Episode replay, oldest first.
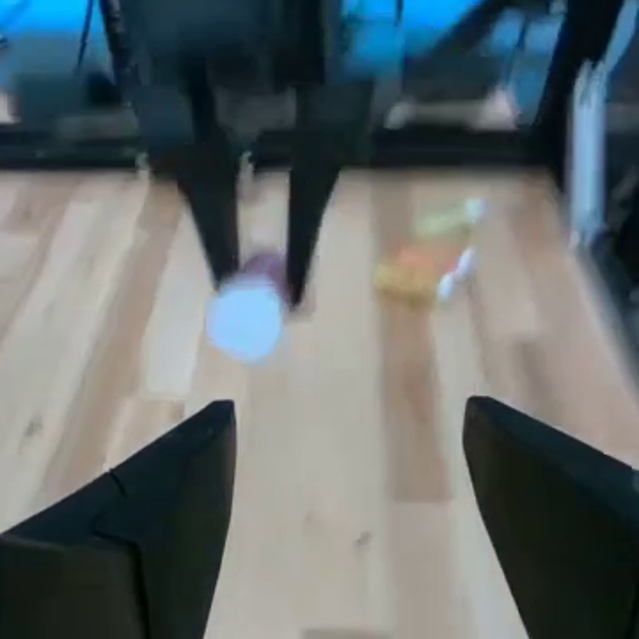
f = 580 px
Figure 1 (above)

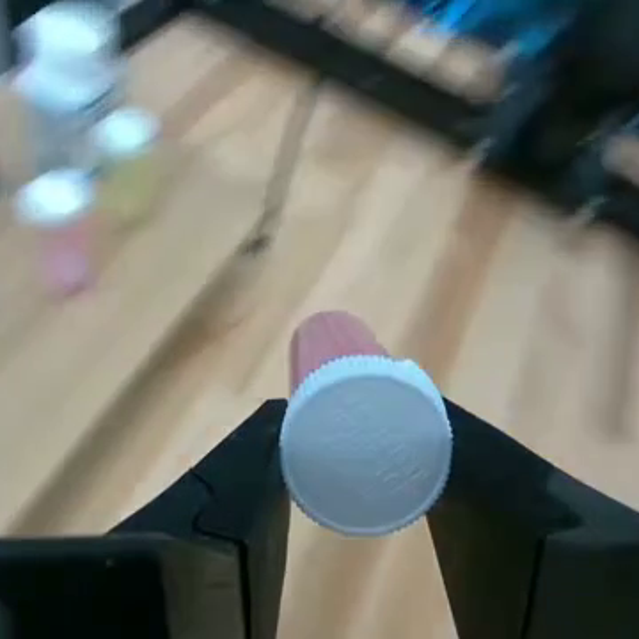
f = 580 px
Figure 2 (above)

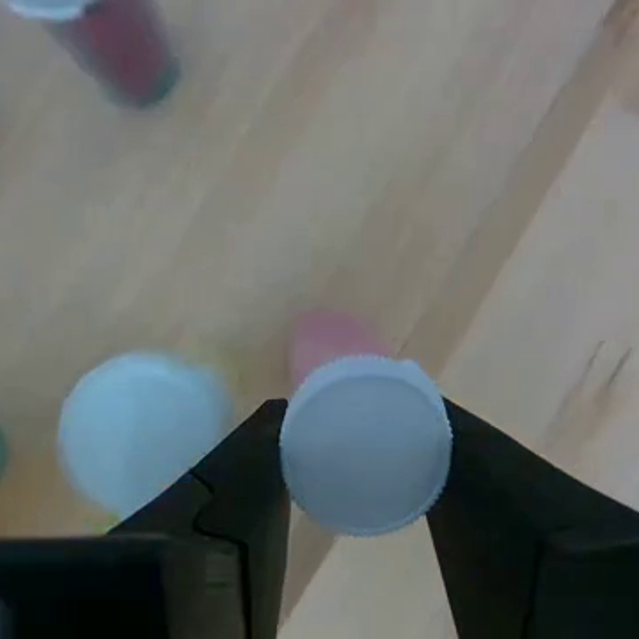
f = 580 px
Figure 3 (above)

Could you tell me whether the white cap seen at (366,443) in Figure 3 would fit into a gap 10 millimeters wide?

no

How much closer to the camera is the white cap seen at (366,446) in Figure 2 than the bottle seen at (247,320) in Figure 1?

120 millimeters

